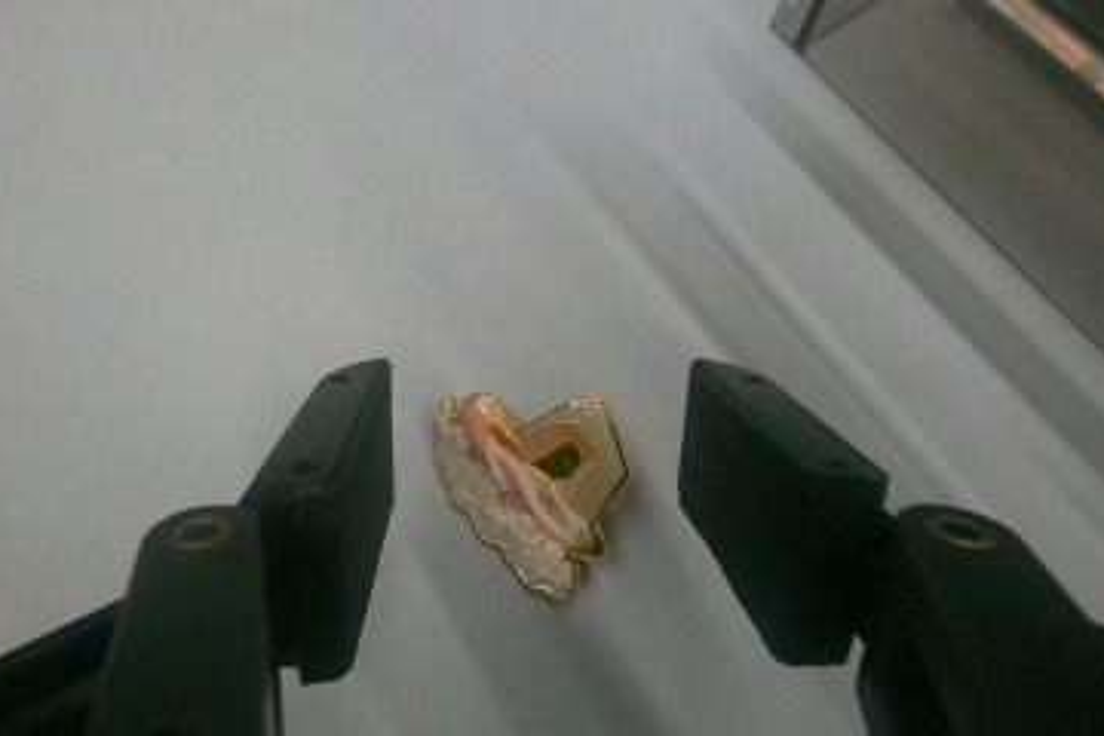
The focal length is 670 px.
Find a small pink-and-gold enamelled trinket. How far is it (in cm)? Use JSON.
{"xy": [535, 476], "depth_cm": 11.1}
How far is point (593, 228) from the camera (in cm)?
13.7
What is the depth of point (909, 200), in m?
0.137
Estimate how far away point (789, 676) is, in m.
0.108
